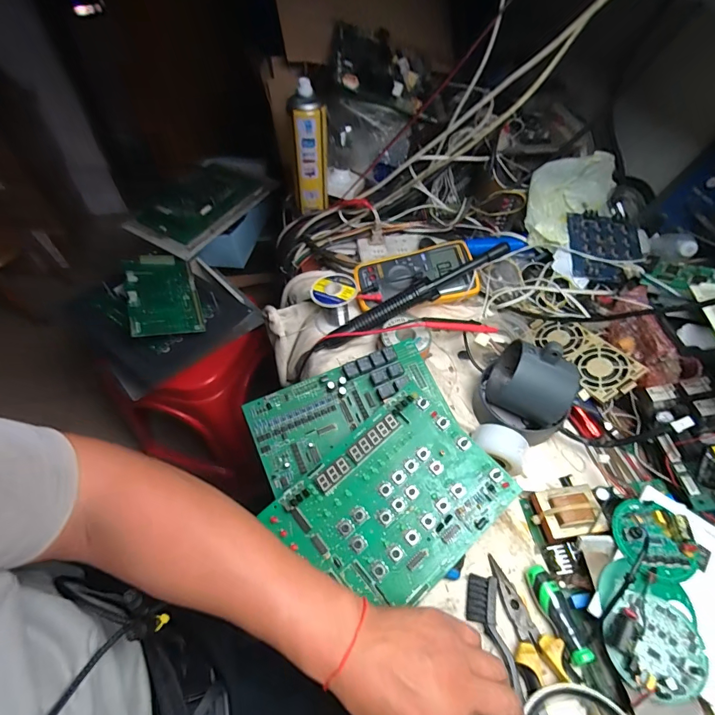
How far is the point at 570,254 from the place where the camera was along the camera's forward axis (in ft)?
1.895

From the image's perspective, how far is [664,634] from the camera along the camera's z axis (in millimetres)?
326

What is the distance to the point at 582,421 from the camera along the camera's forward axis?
488mm

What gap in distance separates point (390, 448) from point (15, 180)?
150.7 centimetres

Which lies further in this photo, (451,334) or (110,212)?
(110,212)

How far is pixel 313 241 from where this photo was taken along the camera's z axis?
0.689 m

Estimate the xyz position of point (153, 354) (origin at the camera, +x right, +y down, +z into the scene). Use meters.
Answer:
(-0.364, -0.005, 0.706)

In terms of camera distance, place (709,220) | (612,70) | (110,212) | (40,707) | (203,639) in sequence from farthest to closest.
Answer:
(110,212), (612,70), (709,220), (203,639), (40,707)

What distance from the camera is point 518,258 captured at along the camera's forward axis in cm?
63.8

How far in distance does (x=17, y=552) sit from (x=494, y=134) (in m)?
0.749

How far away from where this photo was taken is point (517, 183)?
0.655 m

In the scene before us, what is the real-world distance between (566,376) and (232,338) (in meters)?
0.606

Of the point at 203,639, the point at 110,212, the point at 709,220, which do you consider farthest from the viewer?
the point at 110,212

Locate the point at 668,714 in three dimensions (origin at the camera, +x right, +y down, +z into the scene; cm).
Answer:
(23.9, 27.5, 30.5)

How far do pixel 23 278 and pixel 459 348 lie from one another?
4.847ft

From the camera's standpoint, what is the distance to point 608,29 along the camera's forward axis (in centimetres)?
61.0

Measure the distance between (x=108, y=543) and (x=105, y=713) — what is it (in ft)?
0.392

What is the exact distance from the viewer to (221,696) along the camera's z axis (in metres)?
0.341

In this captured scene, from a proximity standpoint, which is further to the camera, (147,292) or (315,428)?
(147,292)

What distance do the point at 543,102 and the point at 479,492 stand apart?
2.506 ft

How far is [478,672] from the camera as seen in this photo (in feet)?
0.947

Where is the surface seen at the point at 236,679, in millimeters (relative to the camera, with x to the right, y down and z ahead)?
(-141, 376, 463)

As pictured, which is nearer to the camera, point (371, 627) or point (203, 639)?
point (371, 627)
